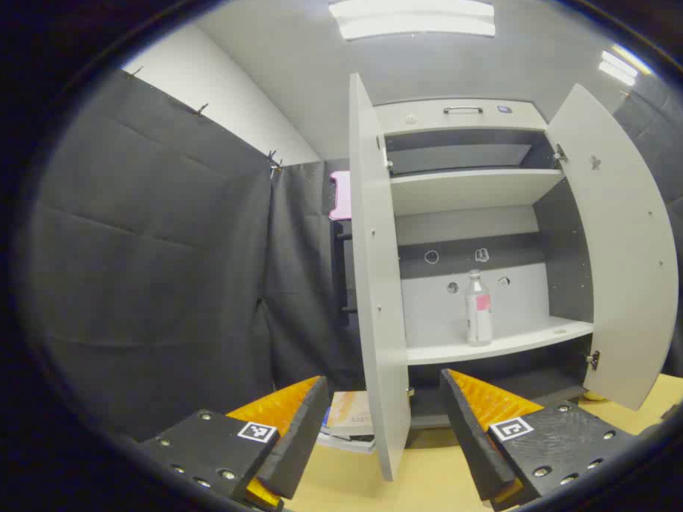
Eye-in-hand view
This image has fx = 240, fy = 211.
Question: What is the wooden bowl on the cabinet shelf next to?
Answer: There's no wooden bowl on the shelf; the object standing there is a clear bottle.

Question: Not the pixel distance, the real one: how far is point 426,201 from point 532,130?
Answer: A straight line from point 426,201 to point 532,130 would be 420 mm long.

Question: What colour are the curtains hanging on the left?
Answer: Black or dark grey

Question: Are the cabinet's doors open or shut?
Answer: Open

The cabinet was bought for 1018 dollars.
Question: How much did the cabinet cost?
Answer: 1018 dollars

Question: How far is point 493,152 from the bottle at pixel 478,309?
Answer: Going straight from point 493,152 to the bottle at pixel 478,309 covers 551 mm.

